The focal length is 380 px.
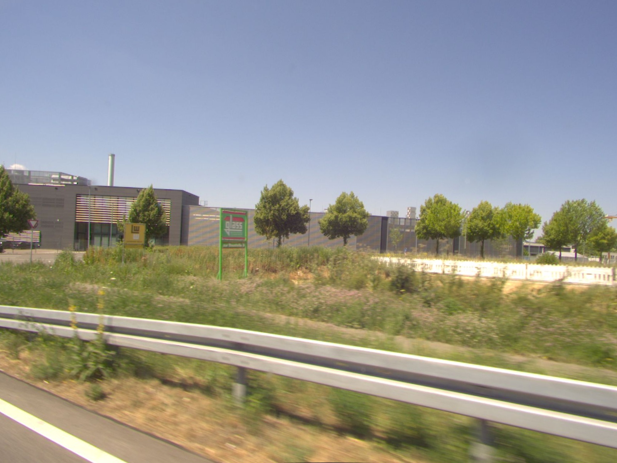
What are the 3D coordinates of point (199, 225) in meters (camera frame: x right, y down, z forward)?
(-20.16, -1.04, 71.49)

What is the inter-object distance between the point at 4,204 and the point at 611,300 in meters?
55.7

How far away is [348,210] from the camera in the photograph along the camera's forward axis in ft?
188

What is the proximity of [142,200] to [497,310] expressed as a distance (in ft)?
158

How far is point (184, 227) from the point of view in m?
71.5

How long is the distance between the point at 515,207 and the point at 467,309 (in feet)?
185

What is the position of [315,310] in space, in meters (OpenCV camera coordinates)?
(0.23, 2.50, 12.50)

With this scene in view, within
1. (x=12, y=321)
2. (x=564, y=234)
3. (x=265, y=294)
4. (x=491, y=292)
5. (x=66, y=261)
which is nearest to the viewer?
(x=12, y=321)

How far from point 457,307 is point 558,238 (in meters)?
71.4

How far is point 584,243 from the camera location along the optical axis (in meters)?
62.2

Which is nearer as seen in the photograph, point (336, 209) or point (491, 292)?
point (491, 292)

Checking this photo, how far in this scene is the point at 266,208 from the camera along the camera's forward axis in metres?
54.5

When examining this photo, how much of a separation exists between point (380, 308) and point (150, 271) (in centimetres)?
1147

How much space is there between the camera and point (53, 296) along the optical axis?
9050mm

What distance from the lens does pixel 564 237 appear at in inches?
2444

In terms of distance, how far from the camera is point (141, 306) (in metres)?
7.14

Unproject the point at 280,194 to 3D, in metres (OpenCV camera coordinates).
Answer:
(-3.89, -5.06, 53.92)

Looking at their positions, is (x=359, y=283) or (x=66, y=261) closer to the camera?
(x=359, y=283)

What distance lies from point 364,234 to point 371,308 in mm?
60535

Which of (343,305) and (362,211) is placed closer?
(343,305)

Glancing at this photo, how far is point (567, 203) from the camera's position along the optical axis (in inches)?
2501

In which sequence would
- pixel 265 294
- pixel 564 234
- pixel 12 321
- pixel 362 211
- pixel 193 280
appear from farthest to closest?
pixel 564 234 > pixel 362 211 > pixel 193 280 > pixel 265 294 > pixel 12 321

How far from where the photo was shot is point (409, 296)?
12.1 metres
